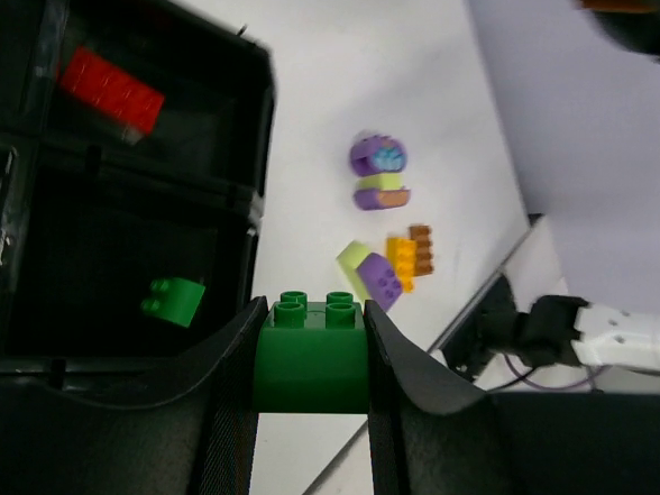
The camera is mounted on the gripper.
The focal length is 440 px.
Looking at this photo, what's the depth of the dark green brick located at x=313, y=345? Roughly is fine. That's 12 centimeters.
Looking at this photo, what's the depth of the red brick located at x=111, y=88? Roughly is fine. That's 30 centimeters.
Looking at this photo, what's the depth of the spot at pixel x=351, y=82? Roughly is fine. That's 49 centimeters.
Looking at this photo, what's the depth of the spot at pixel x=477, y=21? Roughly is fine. That's 69 centimeters.
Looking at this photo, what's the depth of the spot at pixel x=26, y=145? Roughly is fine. That's 22 centimeters.
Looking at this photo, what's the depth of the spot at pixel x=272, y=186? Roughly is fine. That's 42 centimeters.
